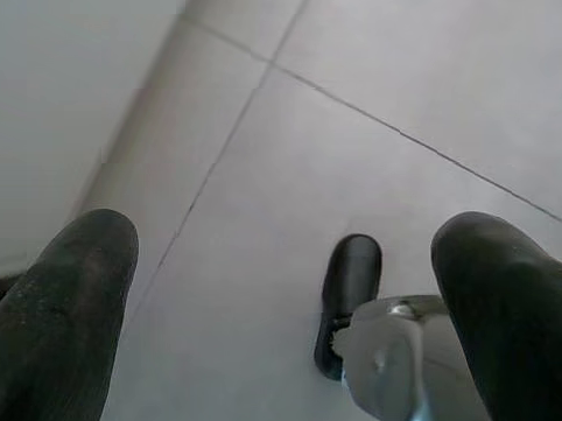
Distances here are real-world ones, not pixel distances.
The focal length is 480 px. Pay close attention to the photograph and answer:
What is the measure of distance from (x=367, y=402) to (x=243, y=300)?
323 mm

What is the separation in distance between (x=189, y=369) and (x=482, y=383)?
61.8cm

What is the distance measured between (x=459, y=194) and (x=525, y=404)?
0.606 meters

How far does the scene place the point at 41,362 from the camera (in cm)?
5.8

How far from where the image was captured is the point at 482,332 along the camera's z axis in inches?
3.27

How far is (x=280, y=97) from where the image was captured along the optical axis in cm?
64.7

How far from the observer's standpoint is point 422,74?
644 mm

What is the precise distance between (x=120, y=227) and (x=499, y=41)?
67.3cm

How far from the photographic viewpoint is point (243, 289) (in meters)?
0.646

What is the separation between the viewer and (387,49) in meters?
0.645

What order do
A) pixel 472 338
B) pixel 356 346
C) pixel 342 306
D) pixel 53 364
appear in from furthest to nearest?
pixel 342 306
pixel 356 346
pixel 472 338
pixel 53 364

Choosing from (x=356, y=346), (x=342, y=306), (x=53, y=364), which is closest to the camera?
(x=53, y=364)

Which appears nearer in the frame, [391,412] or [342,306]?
[391,412]

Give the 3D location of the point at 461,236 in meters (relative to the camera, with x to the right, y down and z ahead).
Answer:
(0.036, 0.005, 0.098)

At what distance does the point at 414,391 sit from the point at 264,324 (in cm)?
38.5

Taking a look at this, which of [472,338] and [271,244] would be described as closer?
[472,338]

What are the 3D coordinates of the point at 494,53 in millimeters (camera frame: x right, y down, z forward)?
(280, -207, 642)

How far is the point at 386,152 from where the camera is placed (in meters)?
0.643

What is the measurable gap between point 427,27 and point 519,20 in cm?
11.8

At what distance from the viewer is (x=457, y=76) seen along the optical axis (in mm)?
643

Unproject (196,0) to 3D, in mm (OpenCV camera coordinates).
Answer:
(-116, -287, 647)

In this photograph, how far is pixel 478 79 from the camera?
643mm
